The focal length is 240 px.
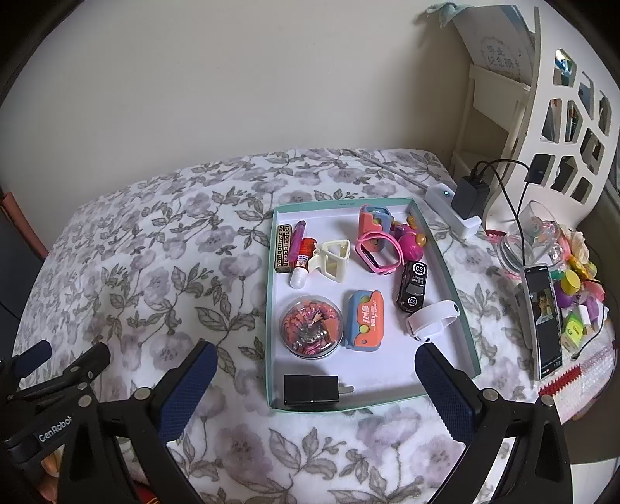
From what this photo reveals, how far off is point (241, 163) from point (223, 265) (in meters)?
0.315

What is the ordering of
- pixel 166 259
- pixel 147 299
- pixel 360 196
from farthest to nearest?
pixel 360 196
pixel 166 259
pixel 147 299

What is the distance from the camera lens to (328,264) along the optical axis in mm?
300

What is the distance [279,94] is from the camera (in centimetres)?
43.6

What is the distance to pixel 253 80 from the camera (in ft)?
1.315

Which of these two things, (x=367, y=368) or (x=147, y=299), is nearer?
(x=367, y=368)

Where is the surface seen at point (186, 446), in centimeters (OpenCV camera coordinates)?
(-14.9, 20.3, 19.4)

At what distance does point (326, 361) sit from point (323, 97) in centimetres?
54.3

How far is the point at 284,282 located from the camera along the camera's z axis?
12.50 inches

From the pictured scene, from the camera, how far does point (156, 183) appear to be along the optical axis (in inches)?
21.14

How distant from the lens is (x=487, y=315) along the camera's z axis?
0.872 ft

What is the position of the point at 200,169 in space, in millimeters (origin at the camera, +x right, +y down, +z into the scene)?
(-297, -272, 533)

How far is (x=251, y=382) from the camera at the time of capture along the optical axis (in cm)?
24.4

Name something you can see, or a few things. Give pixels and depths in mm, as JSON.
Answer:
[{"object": "floral-blanketed bed", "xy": [155, 252], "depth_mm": 375}, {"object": "shallow teal-rimmed white tray", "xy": [446, 271], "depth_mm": 282}]

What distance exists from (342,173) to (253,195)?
0.184 m

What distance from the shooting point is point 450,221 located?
0.361 metres

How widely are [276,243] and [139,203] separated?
454 millimetres

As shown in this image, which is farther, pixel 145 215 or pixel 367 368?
pixel 145 215
